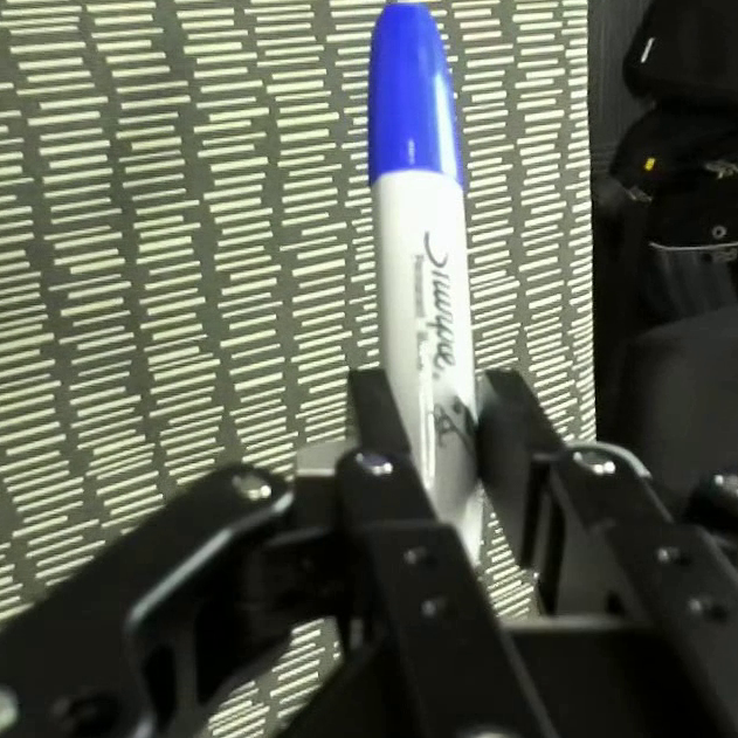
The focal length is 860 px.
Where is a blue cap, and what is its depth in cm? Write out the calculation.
Position in the image: (416, 95)
Edges: (369, 94), (453, 94)
Size in pixels = 453 - 369 = 84 px
Real size ≈ 1.9 cm
Distance = focal length * real size / size in pixels = 860 * 1.9 / 84 = 19.5 cm
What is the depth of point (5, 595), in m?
0.35
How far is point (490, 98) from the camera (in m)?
0.42
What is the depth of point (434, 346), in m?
0.17
